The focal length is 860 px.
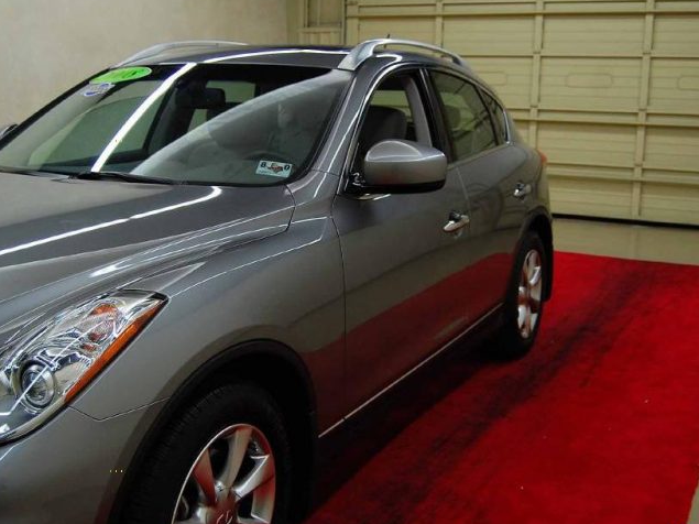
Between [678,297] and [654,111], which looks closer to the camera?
[678,297]

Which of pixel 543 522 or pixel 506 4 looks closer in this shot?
pixel 543 522

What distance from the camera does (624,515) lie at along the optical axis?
272cm

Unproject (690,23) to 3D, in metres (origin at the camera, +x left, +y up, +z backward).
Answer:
(-3.31, 2.31, -8.38)

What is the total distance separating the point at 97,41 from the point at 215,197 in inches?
216

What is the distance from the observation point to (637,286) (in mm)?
5979

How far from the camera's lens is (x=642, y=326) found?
4.98 m

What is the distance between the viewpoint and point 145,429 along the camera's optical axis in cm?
167

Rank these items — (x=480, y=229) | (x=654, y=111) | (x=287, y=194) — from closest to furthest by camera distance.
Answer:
1. (x=287, y=194)
2. (x=480, y=229)
3. (x=654, y=111)

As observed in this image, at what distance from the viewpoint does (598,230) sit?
8491 mm

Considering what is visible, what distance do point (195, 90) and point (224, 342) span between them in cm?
132

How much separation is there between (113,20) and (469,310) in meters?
5.26

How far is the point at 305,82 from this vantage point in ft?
9.22

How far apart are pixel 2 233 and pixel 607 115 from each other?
781cm

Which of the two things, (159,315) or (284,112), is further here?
(284,112)

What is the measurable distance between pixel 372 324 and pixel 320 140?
57 cm

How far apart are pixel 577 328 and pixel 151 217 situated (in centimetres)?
327

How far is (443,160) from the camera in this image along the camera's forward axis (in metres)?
2.56

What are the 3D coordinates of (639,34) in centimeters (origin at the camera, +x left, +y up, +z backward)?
(-288, 226, -858)

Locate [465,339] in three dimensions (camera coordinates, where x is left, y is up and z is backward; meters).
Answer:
(-0.45, -0.30, -3.39)

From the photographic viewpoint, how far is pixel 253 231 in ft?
7.19

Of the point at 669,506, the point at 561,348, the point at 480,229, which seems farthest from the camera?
the point at 561,348

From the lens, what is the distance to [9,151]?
2.97 m
